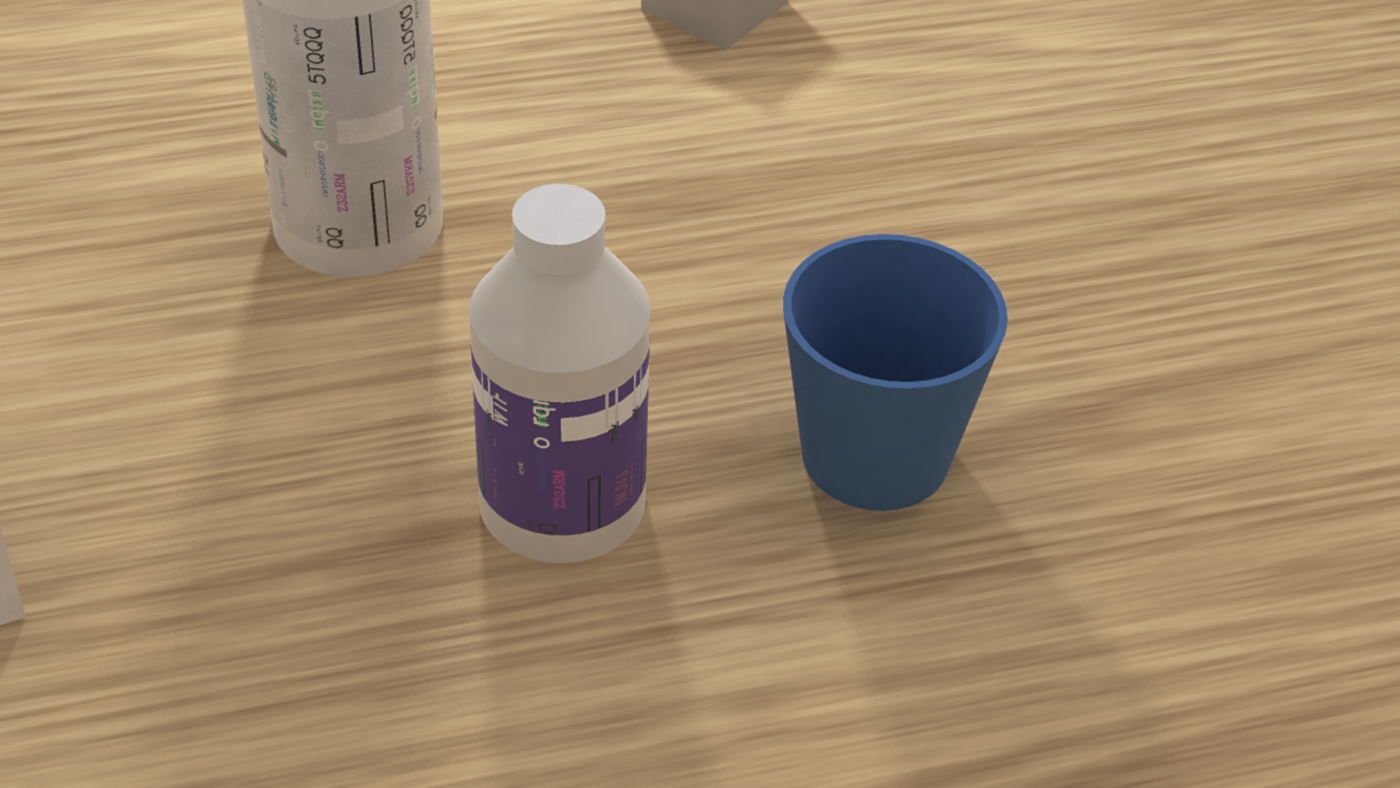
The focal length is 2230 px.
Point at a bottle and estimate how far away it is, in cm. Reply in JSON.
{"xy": [560, 384], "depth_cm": 73.2}
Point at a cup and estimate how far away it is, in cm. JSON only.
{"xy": [888, 336], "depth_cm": 83.5}
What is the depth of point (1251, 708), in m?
0.762
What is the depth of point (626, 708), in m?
0.752
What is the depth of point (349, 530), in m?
0.804
